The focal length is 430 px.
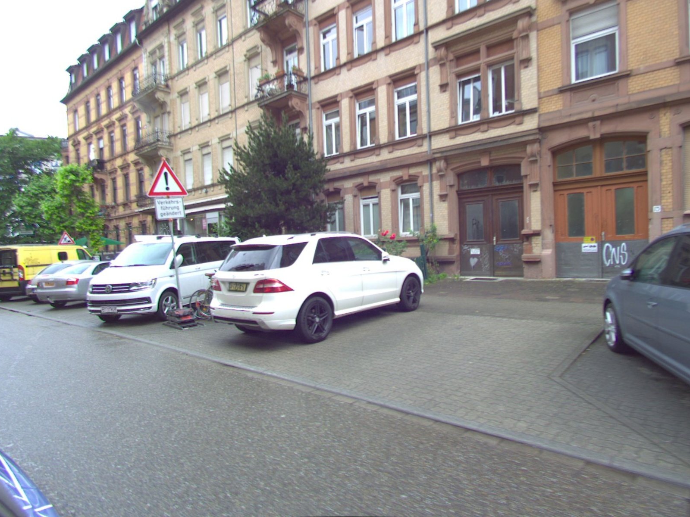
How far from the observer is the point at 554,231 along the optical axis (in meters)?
12.8

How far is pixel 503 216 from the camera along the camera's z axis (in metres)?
14.0

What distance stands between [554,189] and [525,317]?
6703mm

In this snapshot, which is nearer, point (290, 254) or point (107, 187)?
point (290, 254)

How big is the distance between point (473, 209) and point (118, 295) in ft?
36.6

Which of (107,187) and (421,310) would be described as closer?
(421,310)

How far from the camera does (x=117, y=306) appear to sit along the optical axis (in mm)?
9372

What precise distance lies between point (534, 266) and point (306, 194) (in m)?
8.23

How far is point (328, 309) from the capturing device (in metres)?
7.17

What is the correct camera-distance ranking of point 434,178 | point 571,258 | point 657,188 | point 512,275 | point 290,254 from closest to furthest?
point 290,254
point 657,188
point 571,258
point 512,275
point 434,178

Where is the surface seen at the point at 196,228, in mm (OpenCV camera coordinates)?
(-9558, -1864, 27879)

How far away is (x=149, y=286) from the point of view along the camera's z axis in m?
9.45

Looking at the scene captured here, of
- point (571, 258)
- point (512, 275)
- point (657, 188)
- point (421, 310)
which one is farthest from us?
point (512, 275)

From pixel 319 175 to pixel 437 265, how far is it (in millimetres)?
5420

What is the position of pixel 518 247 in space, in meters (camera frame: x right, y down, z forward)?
(5.57, -0.36, 13.71)

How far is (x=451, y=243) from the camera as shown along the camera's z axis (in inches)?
587

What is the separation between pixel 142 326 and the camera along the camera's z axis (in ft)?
31.3

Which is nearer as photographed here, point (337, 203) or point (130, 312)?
point (130, 312)

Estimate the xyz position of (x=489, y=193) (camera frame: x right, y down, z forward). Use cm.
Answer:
(480, -211, 1420)

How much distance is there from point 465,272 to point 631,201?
17.3ft

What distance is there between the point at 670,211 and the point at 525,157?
4.03 meters

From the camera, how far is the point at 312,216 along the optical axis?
1654 cm

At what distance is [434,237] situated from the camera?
14960 mm
